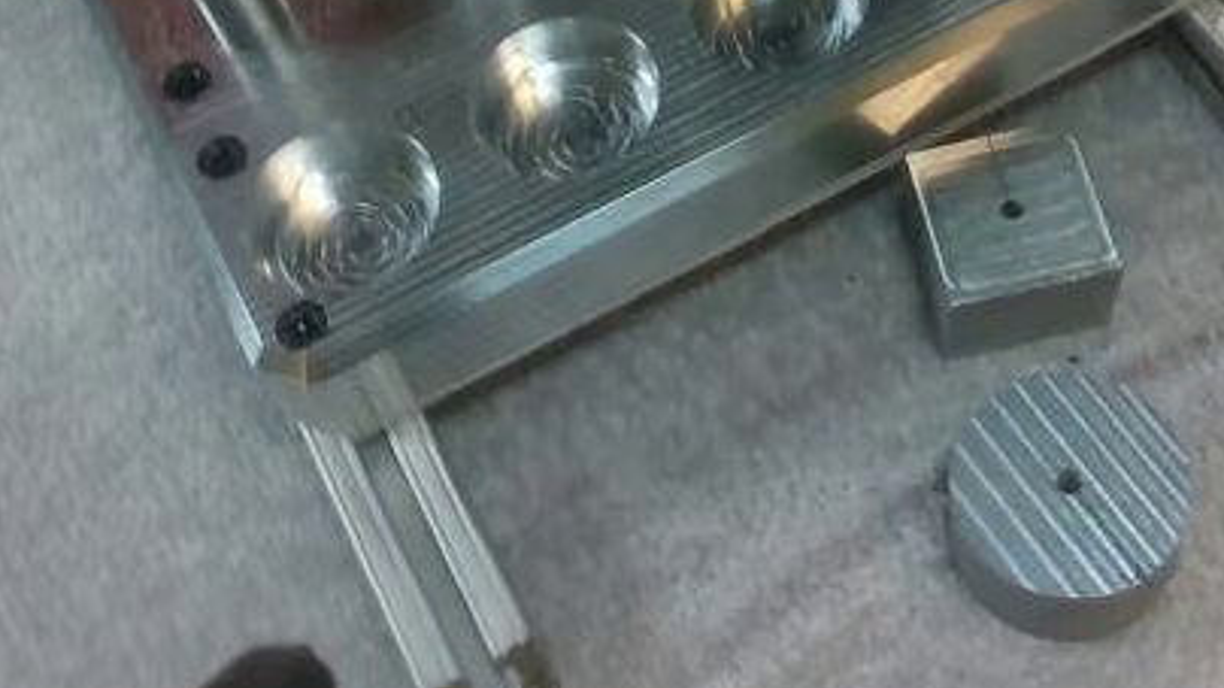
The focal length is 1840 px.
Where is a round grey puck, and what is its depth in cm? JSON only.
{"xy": [1064, 471], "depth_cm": 37.7}
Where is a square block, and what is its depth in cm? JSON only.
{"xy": [1019, 250], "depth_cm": 40.2}
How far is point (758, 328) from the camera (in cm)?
42.9
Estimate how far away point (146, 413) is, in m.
0.428
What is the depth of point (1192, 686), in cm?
38.2
